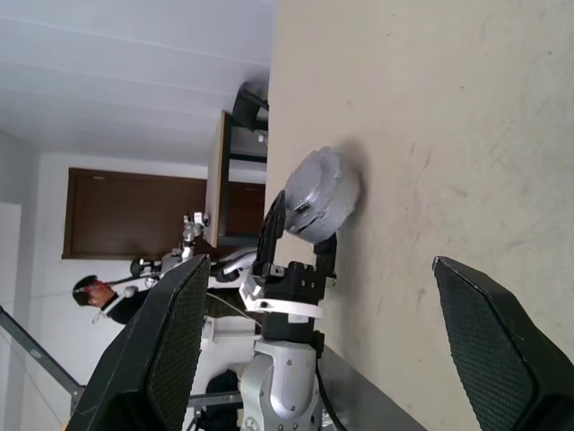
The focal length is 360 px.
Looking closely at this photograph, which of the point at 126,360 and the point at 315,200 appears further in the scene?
the point at 315,200

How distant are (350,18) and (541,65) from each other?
0.251m

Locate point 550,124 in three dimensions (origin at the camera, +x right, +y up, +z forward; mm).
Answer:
(121, 41, 159)

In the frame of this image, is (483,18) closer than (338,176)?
Yes

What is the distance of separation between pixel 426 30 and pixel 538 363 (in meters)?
0.246

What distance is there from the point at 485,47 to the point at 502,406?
19.5cm

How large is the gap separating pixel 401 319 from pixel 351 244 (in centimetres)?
9.6

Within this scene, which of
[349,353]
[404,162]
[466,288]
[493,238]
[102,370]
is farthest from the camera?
[349,353]

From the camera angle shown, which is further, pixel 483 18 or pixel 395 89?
pixel 395 89

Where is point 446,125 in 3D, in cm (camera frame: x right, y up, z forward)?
(10.2, 5.7, 22.3)

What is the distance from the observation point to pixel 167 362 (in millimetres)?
68

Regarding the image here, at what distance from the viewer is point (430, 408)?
22.1 cm

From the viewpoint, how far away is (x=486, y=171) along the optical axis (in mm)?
191

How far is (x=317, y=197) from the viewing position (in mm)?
310

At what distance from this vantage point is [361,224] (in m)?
0.321

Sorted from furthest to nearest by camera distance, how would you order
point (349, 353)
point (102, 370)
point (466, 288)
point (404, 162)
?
1. point (349, 353)
2. point (404, 162)
3. point (466, 288)
4. point (102, 370)

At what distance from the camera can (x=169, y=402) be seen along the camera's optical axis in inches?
2.68

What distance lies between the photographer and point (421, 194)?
244 mm

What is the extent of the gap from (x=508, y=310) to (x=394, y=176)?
21.2 centimetres

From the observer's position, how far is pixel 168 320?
0.071m

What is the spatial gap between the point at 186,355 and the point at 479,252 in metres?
0.172

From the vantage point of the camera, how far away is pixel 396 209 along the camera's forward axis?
0.271 meters

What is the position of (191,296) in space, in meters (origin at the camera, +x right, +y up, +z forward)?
(-0.022, -0.020, 0.086)
